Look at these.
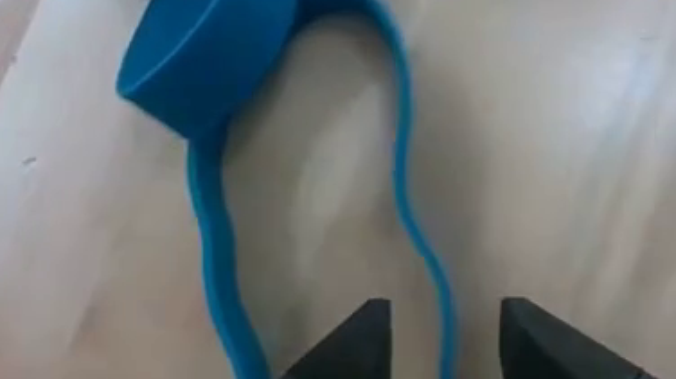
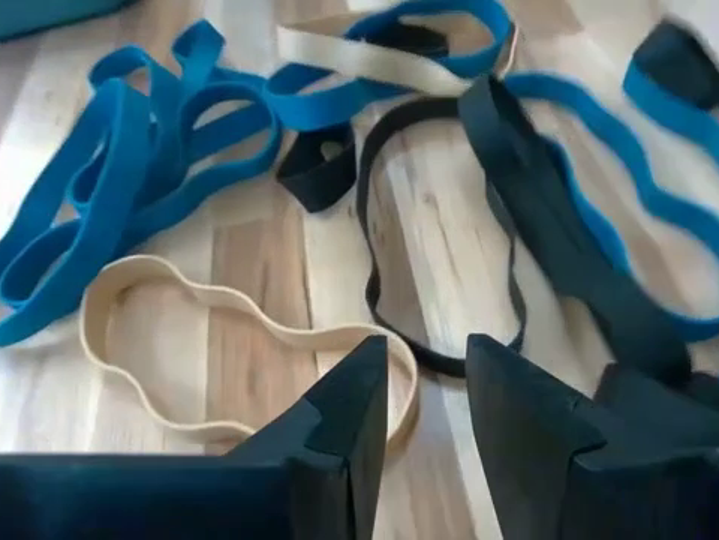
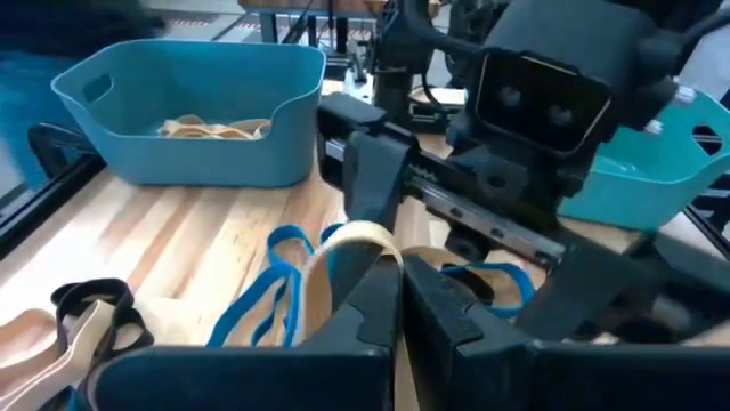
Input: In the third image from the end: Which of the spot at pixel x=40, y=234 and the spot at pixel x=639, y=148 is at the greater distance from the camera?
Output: the spot at pixel x=40, y=234
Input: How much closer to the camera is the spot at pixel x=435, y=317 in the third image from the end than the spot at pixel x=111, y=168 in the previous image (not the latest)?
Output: 87 millimeters
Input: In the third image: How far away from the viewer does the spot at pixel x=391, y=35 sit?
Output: 472 millimeters
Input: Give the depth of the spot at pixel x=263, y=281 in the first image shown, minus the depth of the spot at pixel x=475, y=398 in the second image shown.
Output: 37 millimeters
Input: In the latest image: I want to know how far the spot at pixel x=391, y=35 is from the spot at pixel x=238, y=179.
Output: 264 millimeters
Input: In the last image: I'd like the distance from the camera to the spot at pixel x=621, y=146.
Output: 523 millimeters
